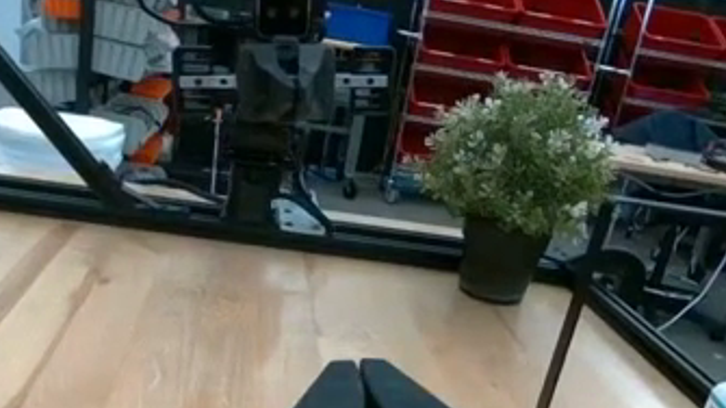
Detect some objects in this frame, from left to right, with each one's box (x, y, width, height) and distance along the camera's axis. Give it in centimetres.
red toolbox: [418, 26, 89, 50], 471.5 cm
potted plant: [420, 74, 193, 230], 61.2 cm
red toolbox: [505, 41, 87, 48], 474.2 cm
red plastic bin: [626, 2, 100, 57], 471.1 cm
red plastic bin: [626, 65, 85, 44], 483.6 cm

